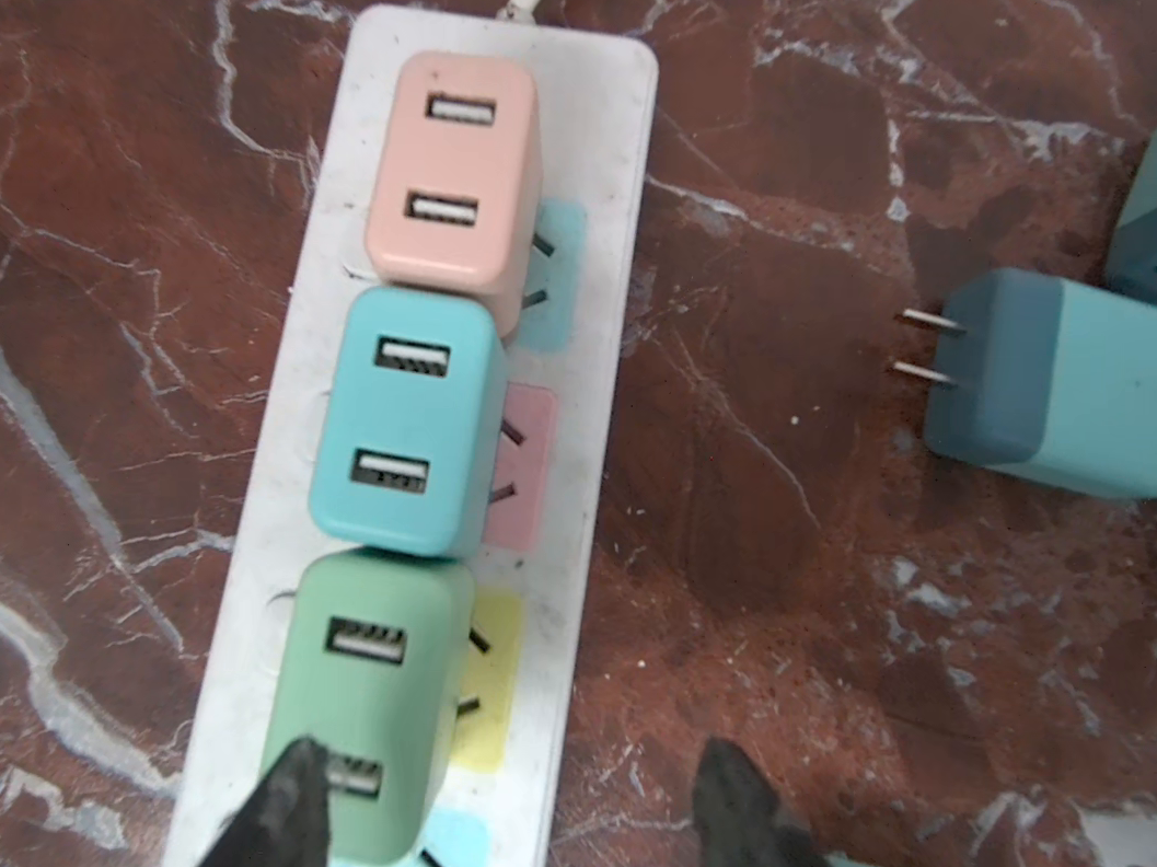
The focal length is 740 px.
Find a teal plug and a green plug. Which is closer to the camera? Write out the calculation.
Teal plug: at (1066, 371), depth ≈ 16.6 cm
Green plug: at (372, 659), depth ≈ 11.5 cm
Comparison: 11.5 < 16.6
Answer: green plug
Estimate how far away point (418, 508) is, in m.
0.118
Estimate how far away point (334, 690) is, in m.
0.114
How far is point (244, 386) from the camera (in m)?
0.203
